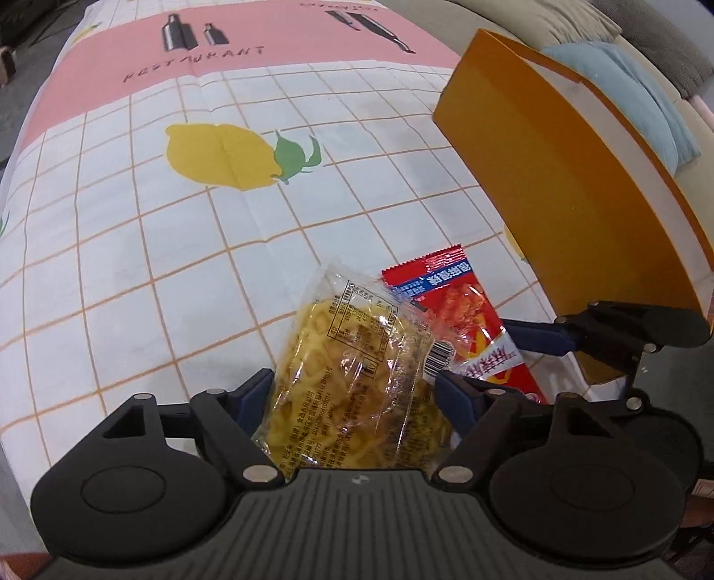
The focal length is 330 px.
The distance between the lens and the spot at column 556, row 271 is 22.2 centimeters.
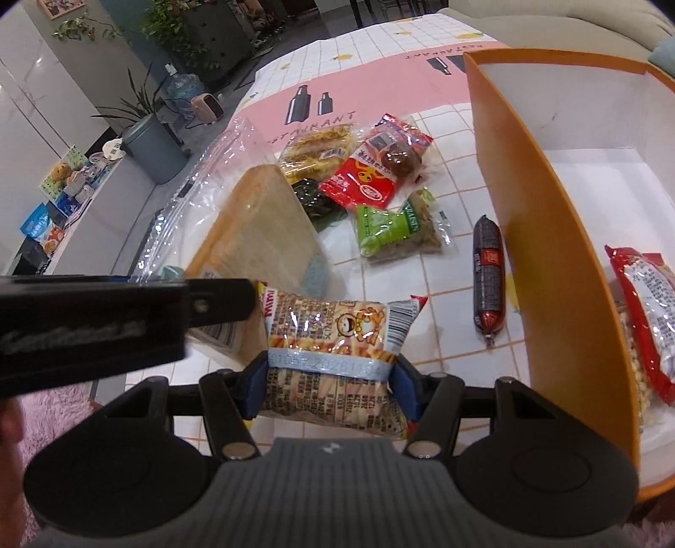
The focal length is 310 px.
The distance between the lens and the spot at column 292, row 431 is 20.2 centimeters.
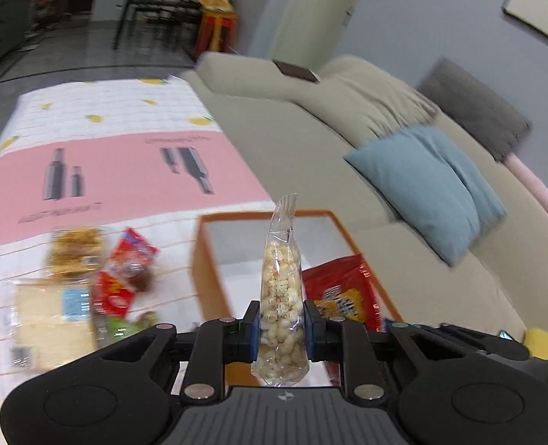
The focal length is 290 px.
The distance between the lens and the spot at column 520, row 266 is 65.9 centimeters.
